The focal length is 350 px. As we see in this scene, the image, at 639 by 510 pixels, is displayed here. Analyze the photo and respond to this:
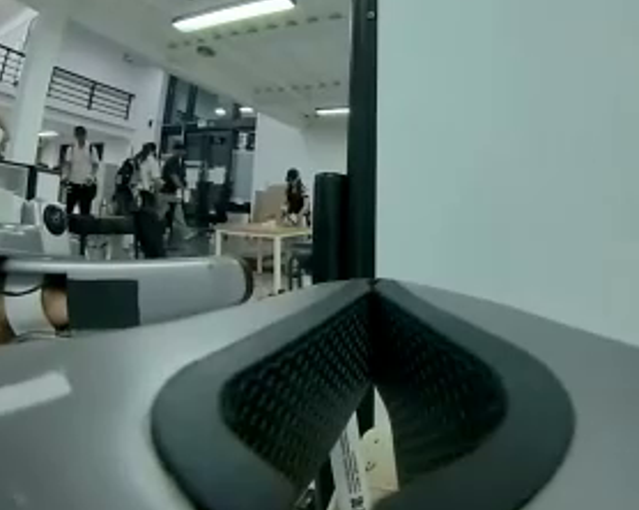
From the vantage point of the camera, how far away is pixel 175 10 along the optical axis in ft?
8.12

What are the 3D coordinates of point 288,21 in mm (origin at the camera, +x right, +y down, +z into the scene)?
(-355, -2031, 2639)

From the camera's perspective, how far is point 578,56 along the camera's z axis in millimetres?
136

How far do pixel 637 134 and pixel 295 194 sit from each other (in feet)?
14.55

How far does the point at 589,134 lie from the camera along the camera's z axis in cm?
14.4

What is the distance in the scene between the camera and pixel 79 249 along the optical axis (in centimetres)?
256.8

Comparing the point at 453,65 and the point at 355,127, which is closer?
the point at 453,65

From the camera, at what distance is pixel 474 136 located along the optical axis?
171 millimetres

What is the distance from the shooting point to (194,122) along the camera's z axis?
4.35 metres

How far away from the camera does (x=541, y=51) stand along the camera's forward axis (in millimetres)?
145

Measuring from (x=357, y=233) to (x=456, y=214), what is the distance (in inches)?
2.34

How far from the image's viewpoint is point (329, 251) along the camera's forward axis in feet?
0.71

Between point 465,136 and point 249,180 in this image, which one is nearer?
point 465,136

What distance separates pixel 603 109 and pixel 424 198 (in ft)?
0.38

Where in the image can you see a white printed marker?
(345, 499)

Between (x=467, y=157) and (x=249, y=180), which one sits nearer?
(x=467, y=157)

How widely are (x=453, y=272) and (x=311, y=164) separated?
4.28 m

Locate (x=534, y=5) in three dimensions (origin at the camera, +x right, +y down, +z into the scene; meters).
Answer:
(0.125, -0.137, 0.139)
